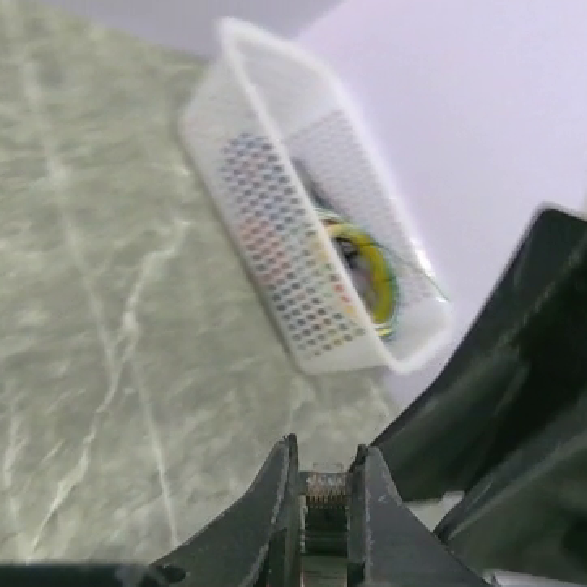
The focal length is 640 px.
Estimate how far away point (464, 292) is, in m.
0.772
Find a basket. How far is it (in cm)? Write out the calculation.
Pixel: (253, 138)
Edge pixels: (219, 28), (391, 368)
Apparent size = sqrt((391 - 219)**2 + (368 - 28)**2) = 381 px
True size ~ 31.8 cm
Distance = focal length * true size / apparent size = 640 * 31.8 / 381 = 53.4 cm
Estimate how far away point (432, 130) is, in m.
0.736
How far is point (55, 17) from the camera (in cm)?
51.0
